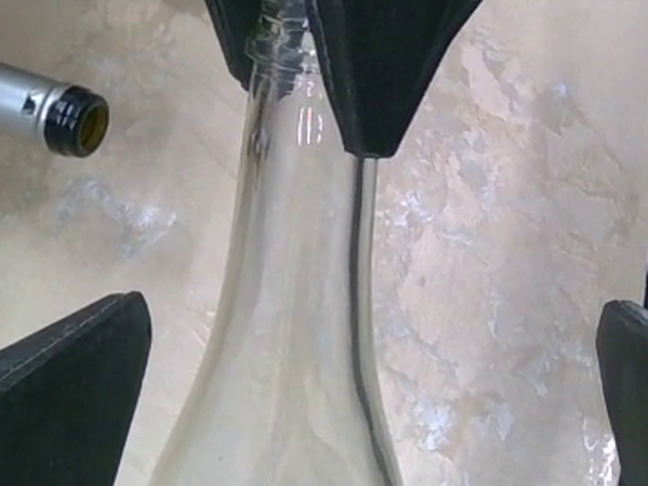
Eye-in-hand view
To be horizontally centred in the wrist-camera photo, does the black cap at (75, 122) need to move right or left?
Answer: right
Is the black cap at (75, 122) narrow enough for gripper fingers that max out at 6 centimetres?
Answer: yes
